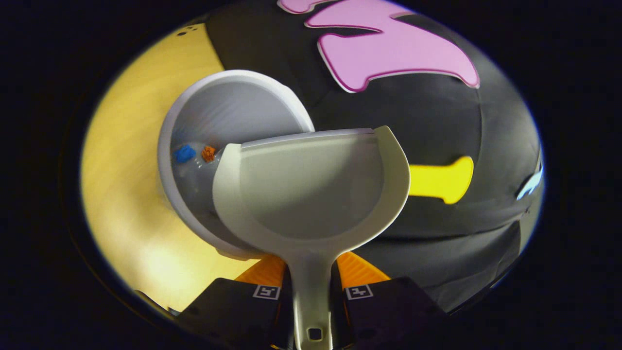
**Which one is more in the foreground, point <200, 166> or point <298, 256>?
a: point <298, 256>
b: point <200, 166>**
a

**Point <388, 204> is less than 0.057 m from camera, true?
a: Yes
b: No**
b

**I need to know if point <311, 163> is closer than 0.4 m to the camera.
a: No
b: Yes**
b

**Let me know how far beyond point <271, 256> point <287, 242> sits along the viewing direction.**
0.023 m

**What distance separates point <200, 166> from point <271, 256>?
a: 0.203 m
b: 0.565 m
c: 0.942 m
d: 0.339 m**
a

